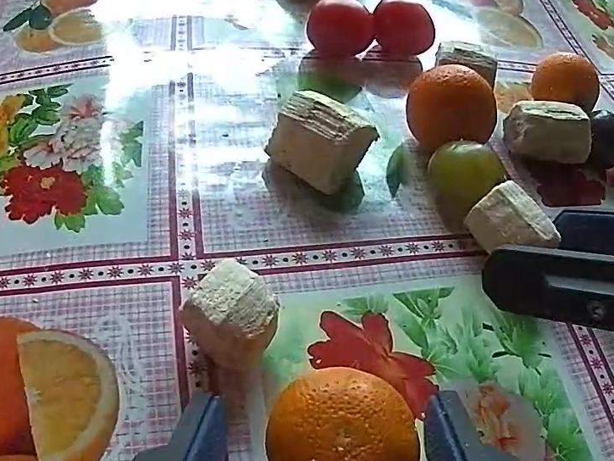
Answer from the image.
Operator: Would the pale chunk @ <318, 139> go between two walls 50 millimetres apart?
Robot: Yes
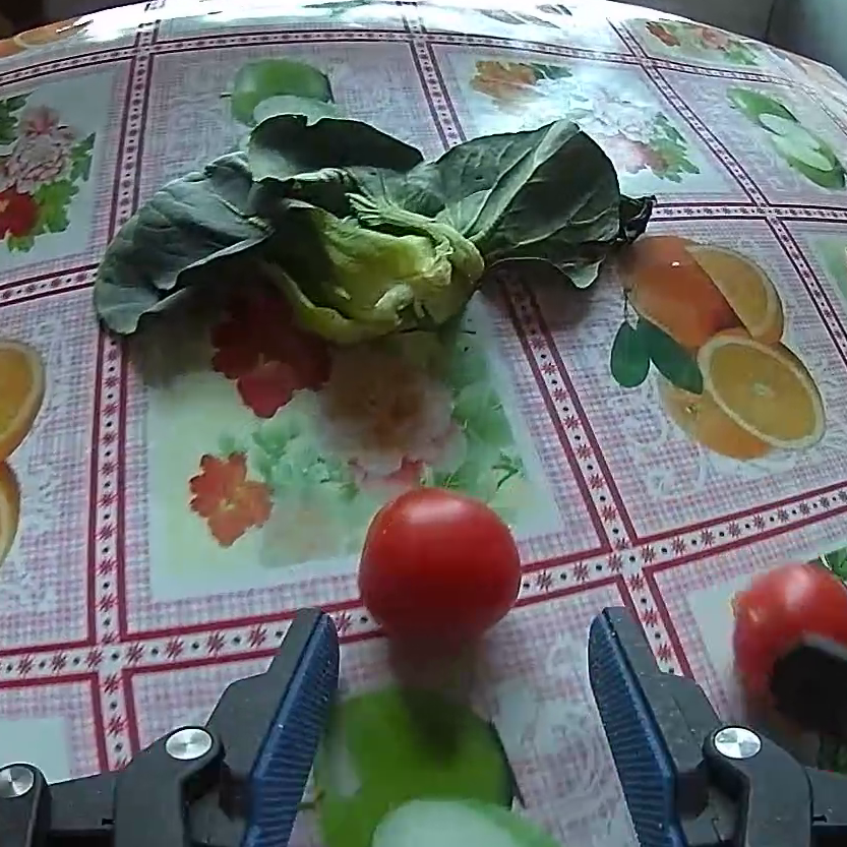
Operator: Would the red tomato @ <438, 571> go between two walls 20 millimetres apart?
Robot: No
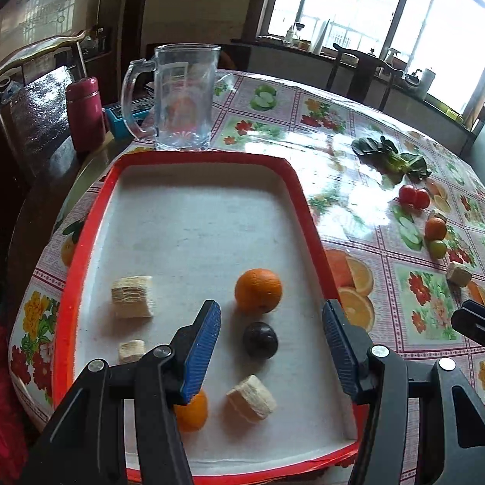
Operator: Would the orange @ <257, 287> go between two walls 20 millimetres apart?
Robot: No
